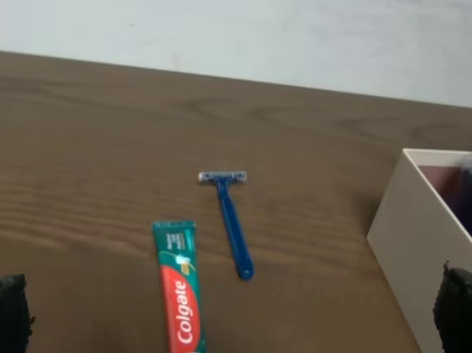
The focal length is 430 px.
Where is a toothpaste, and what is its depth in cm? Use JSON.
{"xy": [173, 232], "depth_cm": 33.3}
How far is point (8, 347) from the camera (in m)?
0.086
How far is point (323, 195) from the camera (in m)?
0.410
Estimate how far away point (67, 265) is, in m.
0.304
